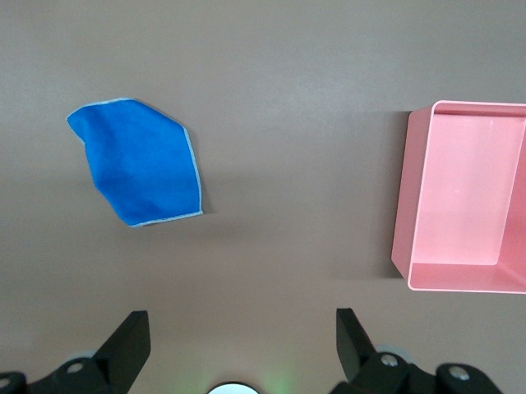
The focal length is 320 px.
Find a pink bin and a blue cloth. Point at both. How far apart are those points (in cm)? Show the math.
Pink bin: at (461, 227), depth ≈ 63.5 cm
Blue cloth: at (140, 153), depth ≈ 60.5 cm
Difference across the image ≈ 65.0 cm
Depth difference = 63.5 − 60.5 = 3.0 cm
Total distance = √(difference across the image² + depth difference²) = √(65.0² + 3.0²) = 65.1 cm
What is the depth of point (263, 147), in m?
0.605
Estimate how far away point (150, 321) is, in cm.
67.9
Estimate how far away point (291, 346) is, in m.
0.691
